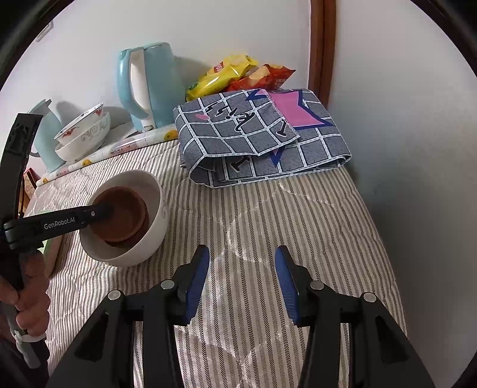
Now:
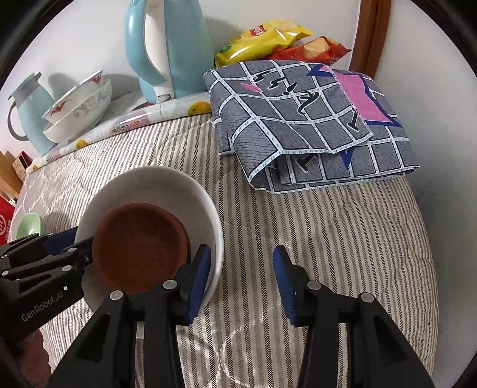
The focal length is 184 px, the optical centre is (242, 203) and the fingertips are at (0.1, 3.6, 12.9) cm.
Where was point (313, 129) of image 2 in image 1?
[245, 140]
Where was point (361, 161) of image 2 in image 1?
[290, 159]
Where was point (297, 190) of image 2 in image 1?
[231, 185]
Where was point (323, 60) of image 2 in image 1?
[262, 85]
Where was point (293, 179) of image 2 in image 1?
[227, 177]
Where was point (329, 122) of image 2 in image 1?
[260, 134]
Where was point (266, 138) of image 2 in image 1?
[198, 149]
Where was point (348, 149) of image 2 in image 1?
[276, 151]
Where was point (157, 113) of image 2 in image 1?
[143, 140]
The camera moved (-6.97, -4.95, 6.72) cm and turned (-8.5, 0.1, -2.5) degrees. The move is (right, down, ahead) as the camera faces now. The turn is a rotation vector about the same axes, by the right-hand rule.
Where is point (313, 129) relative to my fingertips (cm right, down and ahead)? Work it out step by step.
In image 1: (245, 140)
Lens distortion: too large to triangulate
Depth by eye ≈ 17.9 cm
Right of the camera ≈ 7.8 cm
Down from the camera ≈ -8.1 cm
Offset = (right, down, depth) - fingertips = (7.8, -8.1, 17.9) - (0.1, 3.6, 12.9) = (7.7, -11.7, 5.0) cm
Between the fingers? no
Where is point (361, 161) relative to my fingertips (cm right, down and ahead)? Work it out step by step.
In image 1: (290, 159)
Lens distortion: too large to triangulate
Depth by eye ≈ 18.5 cm
Right of the camera ≈ 14.5 cm
Down from the camera ≈ -5.0 cm
Offset = (right, down, depth) - fingertips = (14.5, -5.0, 18.5) - (0.1, 3.6, 12.9) = (14.4, -8.6, 5.6) cm
Between the fingers? no
